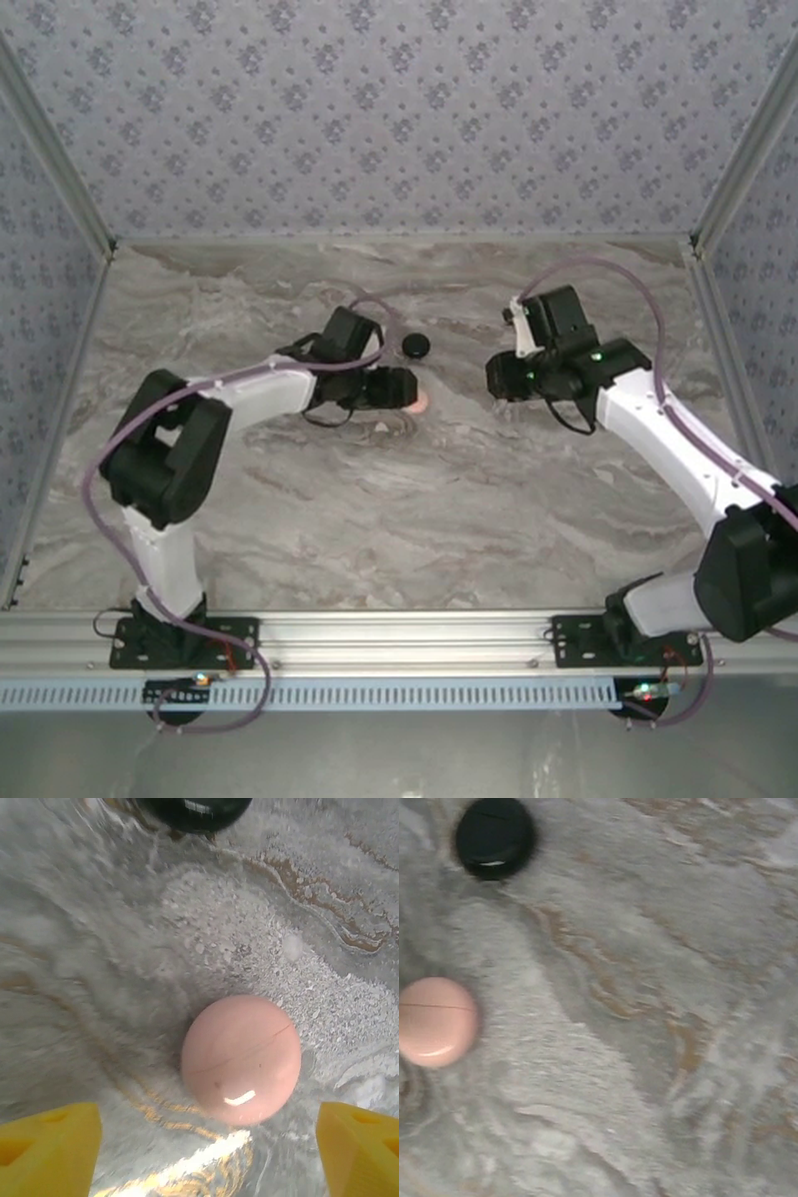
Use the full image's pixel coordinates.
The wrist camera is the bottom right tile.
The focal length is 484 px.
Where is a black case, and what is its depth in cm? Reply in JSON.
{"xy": [496, 835], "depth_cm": 26.8}
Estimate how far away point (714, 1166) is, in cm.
23.6
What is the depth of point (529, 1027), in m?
0.27
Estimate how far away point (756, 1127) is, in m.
0.23
